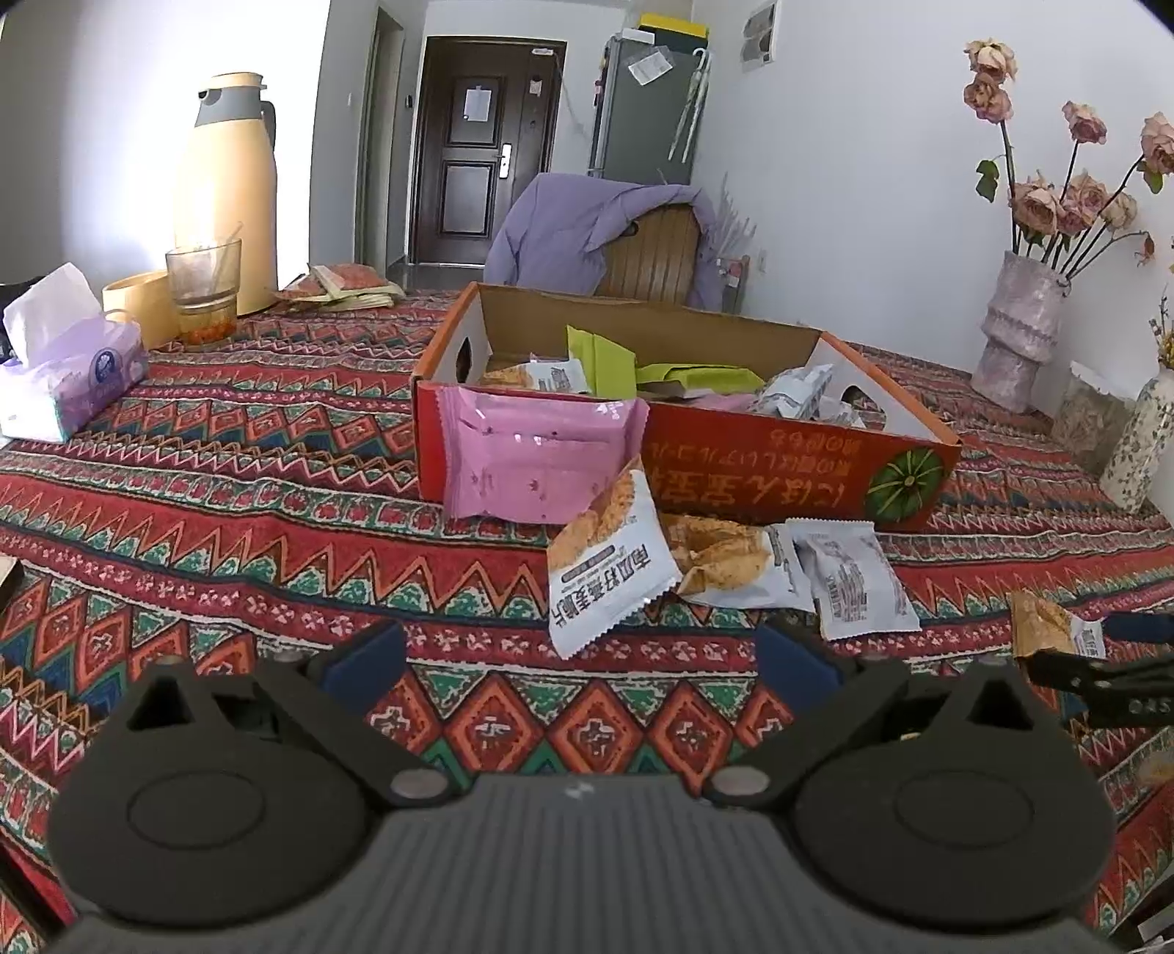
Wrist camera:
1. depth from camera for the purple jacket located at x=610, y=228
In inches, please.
It's roughly 45.7 inches from the lens.
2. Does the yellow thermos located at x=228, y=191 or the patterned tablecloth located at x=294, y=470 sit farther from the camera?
That's the yellow thermos.
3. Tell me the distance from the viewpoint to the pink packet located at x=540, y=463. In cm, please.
25.2 centimetres.
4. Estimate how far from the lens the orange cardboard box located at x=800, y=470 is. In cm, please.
Roughly 28.9 centimetres.
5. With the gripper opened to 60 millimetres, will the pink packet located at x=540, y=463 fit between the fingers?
no
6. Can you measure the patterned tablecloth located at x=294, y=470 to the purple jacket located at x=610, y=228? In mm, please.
Around 1074 millimetres.
